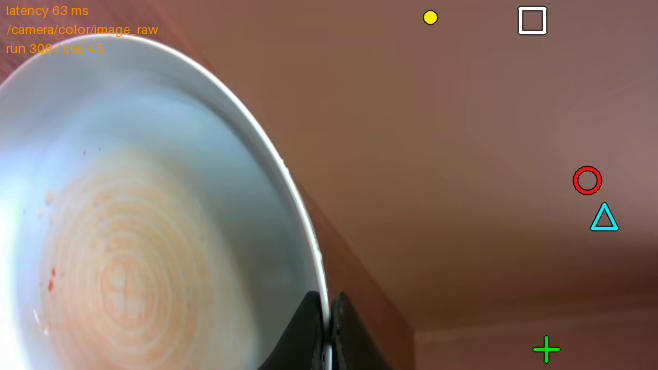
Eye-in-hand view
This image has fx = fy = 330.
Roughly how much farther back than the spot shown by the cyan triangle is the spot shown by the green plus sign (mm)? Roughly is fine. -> 155 millimetres
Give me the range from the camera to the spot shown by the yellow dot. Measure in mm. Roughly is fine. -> 405 millimetres
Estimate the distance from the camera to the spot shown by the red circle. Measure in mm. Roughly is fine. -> 503 millimetres
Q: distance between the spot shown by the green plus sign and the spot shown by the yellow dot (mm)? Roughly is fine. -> 708 millimetres
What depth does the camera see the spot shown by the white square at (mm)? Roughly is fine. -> 384 millimetres
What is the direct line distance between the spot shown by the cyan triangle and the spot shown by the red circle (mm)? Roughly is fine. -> 89 millimetres
